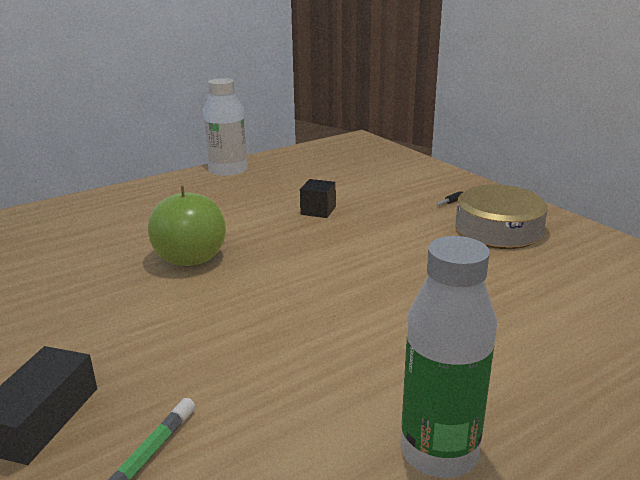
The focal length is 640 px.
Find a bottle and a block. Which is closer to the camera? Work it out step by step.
Bottle: pixel (224, 129), depth: about 75.8 cm
Block: pixel (42, 401), depth: about 37.5 cm
Comparison: 37.5 < 75.8
Answer: block
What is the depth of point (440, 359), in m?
0.322
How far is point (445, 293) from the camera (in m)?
0.315
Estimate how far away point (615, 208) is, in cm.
80.6
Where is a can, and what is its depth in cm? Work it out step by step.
Position in the image: (501, 216)
Edge pixels: (457, 211), (545, 221)
Size in the image = sqrt((545 - 457)^2 + (221 - 211)^2) = 89 px
Physical size: about 8.2 cm
Distance from the camera = focal length * physical size / size in the image = 640 * 8.2 / 89 = 59.0 cm
